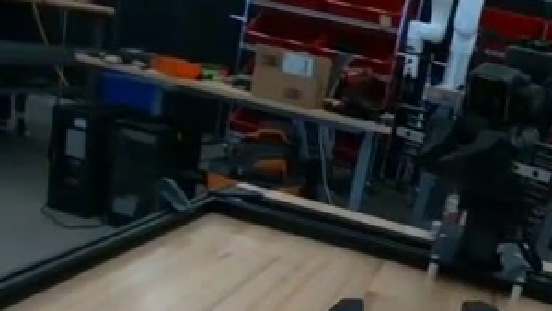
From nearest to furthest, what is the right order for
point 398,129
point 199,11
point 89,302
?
1. point 89,302
2. point 398,129
3. point 199,11

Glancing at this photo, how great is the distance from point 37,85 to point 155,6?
1145mm

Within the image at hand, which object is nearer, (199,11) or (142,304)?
(142,304)

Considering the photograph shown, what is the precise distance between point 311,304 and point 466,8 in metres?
2.189

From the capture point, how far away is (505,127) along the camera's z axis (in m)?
0.577

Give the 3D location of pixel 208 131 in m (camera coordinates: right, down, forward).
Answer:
(-0.382, -0.131, 3.670)

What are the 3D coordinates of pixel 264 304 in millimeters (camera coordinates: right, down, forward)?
(-11, 144, 574)

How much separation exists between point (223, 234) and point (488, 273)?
33.3 centimetres

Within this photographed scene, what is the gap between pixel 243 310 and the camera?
0.554 m

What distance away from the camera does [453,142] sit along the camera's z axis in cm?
57.4

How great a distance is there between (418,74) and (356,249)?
211.9cm

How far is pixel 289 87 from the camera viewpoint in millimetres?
2917

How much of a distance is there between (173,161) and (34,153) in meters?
1.505

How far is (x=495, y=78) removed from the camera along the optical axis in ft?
1.859

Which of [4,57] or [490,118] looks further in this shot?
[4,57]

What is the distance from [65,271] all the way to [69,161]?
271.7cm

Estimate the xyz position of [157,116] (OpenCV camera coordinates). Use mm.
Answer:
(-612, -193, 3334)

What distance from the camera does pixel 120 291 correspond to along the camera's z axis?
55.8cm

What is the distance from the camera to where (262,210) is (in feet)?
2.694

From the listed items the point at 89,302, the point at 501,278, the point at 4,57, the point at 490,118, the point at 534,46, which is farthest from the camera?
the point at 4,57

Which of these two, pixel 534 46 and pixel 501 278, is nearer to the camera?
pixel 534 46

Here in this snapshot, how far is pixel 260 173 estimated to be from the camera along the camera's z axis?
281.8cm

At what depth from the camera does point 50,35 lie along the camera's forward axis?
4.265m
